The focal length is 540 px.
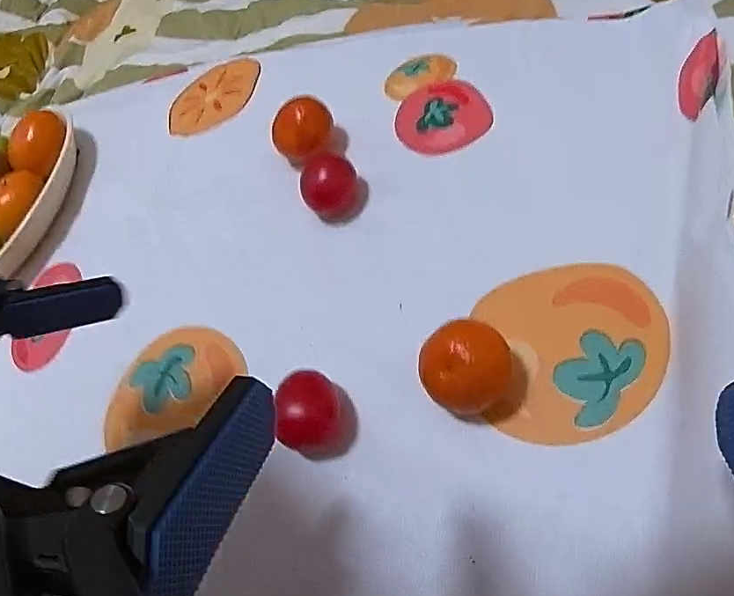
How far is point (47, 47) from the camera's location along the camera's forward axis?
1.036m

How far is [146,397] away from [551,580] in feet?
0.704

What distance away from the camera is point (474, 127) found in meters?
0.288

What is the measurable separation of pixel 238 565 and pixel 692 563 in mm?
183

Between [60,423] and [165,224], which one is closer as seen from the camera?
[60,423]

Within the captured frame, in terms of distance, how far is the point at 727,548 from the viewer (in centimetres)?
15.0

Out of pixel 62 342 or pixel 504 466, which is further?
pixel 62 342

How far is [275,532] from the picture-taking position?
217 millimetres

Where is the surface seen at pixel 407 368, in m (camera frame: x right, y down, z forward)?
(0.017, 0.031, 0.234)

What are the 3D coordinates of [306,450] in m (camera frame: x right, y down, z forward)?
(-0.027, 0.063, 0.218)

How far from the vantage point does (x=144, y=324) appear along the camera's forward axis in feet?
0.977

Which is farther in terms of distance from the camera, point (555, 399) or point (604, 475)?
point (555, 399)

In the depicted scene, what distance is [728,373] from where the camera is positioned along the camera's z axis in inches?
5.43

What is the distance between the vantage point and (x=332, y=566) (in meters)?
0.202

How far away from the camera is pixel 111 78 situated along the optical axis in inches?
34.19

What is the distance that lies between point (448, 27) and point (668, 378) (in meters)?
0.294

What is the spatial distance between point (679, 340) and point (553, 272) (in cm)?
6.5
